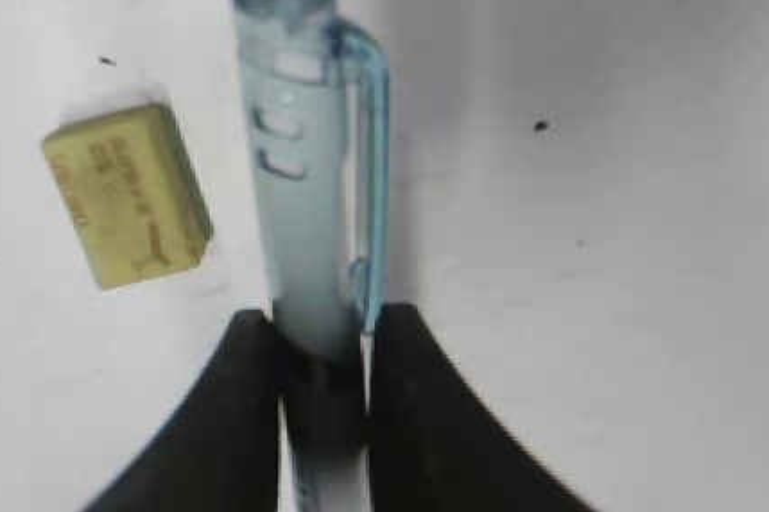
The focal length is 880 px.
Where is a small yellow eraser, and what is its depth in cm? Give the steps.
Pixel: (126, 196)
Edges: (102, 115), (159, 277)
Size in pixels = √((159 - 102)² + (277 - 115)²) = 172 px
Physical size ≈ 3.4 cm
Distance from the camera = focal length × physical size / size in pixels = 880 × 3.4 / 172 = 17.4 cm
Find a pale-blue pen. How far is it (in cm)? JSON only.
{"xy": [303, 156], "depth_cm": 9.9}
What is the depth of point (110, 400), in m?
0.20
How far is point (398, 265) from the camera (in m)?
0.19
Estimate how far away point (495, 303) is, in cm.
19.2
